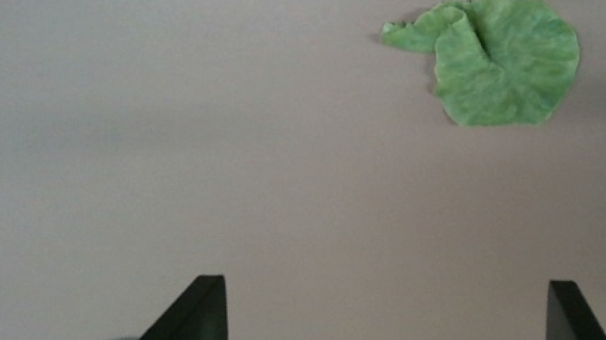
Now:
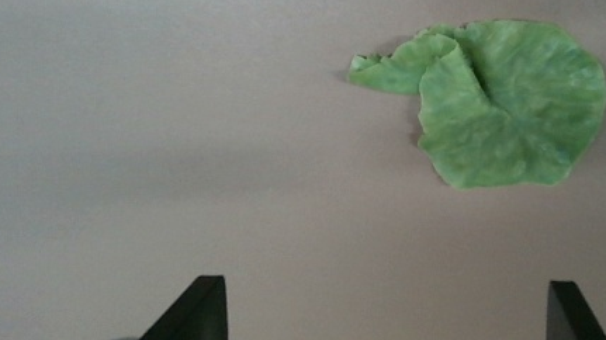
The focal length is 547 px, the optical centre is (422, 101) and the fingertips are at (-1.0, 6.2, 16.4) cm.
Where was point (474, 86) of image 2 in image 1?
[477, 46]
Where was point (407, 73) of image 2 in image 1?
[425, 36]
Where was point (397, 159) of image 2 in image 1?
[416, 104]
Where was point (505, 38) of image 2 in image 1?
[501, 10]
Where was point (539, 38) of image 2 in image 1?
[527, 10]
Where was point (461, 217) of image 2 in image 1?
[466, 149]
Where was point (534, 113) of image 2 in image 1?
[523, 68]
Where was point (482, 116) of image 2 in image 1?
[483, 70]
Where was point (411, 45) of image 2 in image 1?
[429, 14]
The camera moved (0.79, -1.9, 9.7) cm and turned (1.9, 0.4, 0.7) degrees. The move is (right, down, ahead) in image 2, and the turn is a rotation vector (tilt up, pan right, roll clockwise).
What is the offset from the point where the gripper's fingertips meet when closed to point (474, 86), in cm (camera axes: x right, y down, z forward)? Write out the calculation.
In image 1: (477, 46)
Lens distortion: small
With the camera's turn undone = (477, 46) rotated by (-1.9, -0.4, -0.7) degrees = (472, 64)
Shift in y = 64 - 86 = -22 px
Pixels from centre = 64 - 101 = -37 px
Depth = (focal length * move down - pixels from centre * move ahead) / shift = (547 * (-1.9) - (-37) * 9.7) / (-22) = (-1039.3 - (-358.9)) / (-22) = -680.4 / (-22) = 30.9 cm
Right of the camera = (x - centre x) * depth / focal length = (474 - 422) * 30.9 / 547 = 2.9 cm
Down from the camera = (y - centre y) * depth / focal length = (86 - 101) * 30.9 / 547 = -0.8 cm
From the fingertips = (right, down, depth) - fingertips = (2.9, -0.8, 30.9) - (-1.0, 6.2, 16.4) = (3.9, -7.0, 14.5) cm
Would the fingertips close on that exact spot? no
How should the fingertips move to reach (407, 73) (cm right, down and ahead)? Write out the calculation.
In image 1: (425, 36)
Lens distortion: small
With the camera's turn undone = (425, 36) rotated by (-1.9, -0.4, -0.7) degrees = (420, 54)
Shift in y = 54 - 73 = -19 px
Pixels from centre = 54 - 101 = -47 px
Depth = (focal length * move down - pixels from centre * move ahead) / shift = (547 * (-1.9) - (-47) * 9.7) / (-19) = (-1039.3 - (-455.9)) / (-19) = -583.4 / (-19) = 30.7 cm
Right of the camera = (x - centre x) * depth / focal length = (407 - 422) * 30.7 / 547 = -0.8 cm
Down from the camera = (y - centre y) * depth / focal length = (73 - 101) * 30.7 / 547 = -1.6 cm
From the fingertips = (right, down, depth) - fingertips = (-0.8, -1.6, 30.7) - (-1.0, 6.2, 16.4) = (0.2, -7.8, 14.3) cm
Would the fingertips close on that exact spot? no
